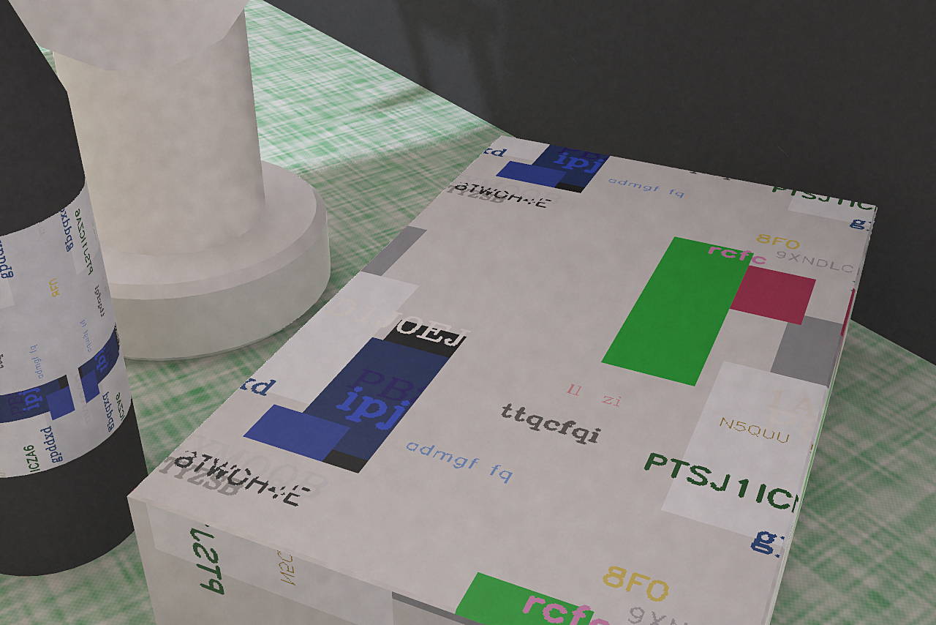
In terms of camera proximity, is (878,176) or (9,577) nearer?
(9,577)

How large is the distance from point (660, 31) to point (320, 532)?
31.4cm

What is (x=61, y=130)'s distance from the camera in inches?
10.70

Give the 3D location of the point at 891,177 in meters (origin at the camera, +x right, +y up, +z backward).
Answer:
(0.162, 0.052, -0.406)

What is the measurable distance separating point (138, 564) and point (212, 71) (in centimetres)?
17.6

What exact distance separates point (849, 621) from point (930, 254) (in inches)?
6.25

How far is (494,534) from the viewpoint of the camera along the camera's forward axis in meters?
0.25

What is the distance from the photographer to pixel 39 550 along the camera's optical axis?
12.53 inches

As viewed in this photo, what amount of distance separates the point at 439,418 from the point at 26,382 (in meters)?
0.11

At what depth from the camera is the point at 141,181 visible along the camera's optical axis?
1.304ft

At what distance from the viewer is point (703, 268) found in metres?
0.36

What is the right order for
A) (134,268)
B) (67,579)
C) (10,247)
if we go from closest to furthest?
(10,247) → (67,579) → (134,268)

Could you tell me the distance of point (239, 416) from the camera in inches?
11.37

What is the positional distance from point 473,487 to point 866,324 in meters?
0.24

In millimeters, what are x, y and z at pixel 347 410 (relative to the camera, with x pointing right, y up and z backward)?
(-33, -27, -291)

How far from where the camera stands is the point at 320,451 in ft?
0.91

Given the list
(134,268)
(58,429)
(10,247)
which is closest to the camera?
(10,247)

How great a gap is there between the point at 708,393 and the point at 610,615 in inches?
3.44

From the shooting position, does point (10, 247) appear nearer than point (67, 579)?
Yes

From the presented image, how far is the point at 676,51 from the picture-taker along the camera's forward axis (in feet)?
1.56

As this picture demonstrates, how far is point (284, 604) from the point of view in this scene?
0.26 meters

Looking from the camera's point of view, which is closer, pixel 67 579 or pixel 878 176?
pixel 67 579

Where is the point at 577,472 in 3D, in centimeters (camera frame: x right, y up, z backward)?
(2.8, -4.1, -27.1)
